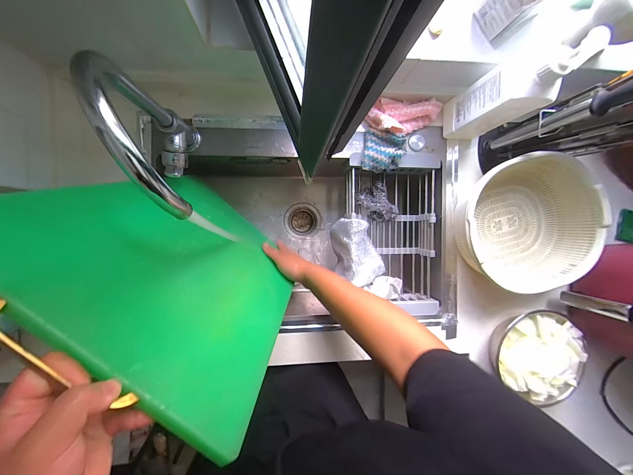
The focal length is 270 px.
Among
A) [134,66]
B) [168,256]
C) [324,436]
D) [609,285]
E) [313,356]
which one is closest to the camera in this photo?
[324,436]

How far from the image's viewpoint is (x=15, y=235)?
249 millimetres

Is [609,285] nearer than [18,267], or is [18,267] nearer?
[18,267]

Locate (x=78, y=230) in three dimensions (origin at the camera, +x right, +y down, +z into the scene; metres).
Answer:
(-0.268, -0.008, 0.306)

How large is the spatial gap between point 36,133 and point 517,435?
754 mm

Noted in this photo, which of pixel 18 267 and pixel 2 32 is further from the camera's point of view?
pixel 2 32

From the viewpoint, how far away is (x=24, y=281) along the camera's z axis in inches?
9.01

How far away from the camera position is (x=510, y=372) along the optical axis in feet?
1.92

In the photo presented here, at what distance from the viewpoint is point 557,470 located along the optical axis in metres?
0.19

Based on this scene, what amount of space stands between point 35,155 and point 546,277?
0.99 meters

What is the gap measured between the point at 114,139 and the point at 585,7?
0.76m

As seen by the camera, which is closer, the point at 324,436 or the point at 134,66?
the point at 324,436

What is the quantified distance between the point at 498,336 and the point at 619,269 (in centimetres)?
34.5

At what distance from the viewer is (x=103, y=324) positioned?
0.26 metres

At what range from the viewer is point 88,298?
26.1cm

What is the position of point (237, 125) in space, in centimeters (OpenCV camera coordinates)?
(-16.6, -23.8, 57.6)

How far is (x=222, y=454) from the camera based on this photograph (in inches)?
9.90

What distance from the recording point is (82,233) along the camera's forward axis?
0.31 metres

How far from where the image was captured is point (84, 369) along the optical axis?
0.22 m

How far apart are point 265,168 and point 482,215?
0.59m

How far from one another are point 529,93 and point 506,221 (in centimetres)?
29.2

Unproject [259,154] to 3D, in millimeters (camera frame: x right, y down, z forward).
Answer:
(-123, -178, 584)

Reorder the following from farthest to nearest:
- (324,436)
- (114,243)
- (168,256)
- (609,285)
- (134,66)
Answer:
1. (609,285)
2. (134,66)
3. (168,256)
4. (114,243)
5. (324,436)
